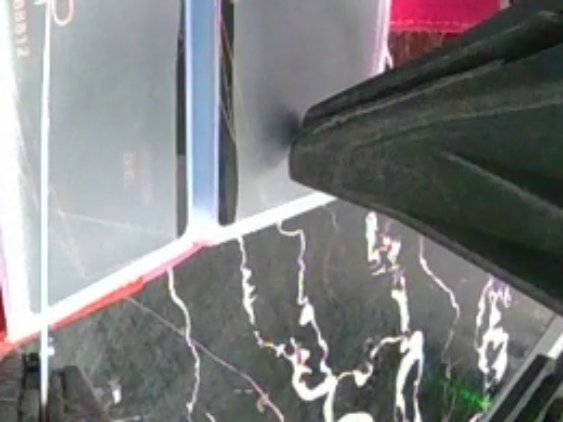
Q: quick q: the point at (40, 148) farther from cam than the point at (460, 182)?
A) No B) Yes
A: A) No
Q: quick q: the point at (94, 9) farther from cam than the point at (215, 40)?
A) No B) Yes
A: A) No
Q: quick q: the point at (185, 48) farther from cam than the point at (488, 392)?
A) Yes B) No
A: B) No
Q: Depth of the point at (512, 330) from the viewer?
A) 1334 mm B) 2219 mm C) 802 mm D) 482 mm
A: D) 482 mm
